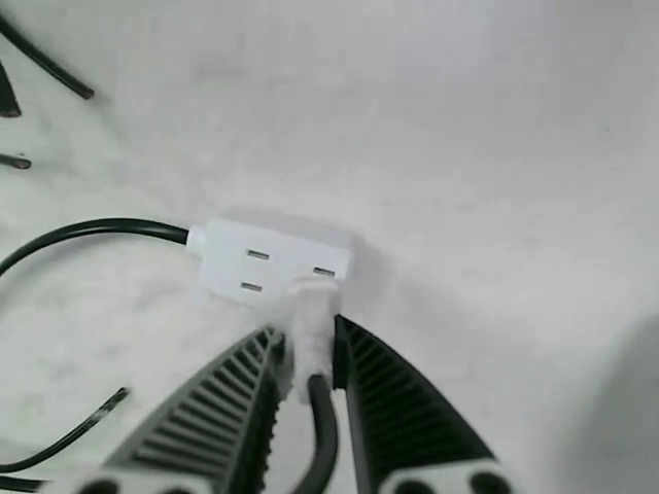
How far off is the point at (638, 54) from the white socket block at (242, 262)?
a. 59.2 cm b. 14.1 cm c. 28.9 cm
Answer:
b.
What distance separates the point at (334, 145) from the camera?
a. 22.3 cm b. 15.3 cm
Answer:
b.
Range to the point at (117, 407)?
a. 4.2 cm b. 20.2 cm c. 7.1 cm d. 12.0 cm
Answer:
b.
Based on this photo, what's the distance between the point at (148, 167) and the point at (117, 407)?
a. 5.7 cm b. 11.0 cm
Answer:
b.
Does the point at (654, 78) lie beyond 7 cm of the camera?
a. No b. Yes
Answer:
b.
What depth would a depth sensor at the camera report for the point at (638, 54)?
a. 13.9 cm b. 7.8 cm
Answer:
a.
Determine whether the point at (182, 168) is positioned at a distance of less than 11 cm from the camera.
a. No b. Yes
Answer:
a.
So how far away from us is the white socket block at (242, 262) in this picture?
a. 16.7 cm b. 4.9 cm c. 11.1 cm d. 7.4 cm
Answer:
a.
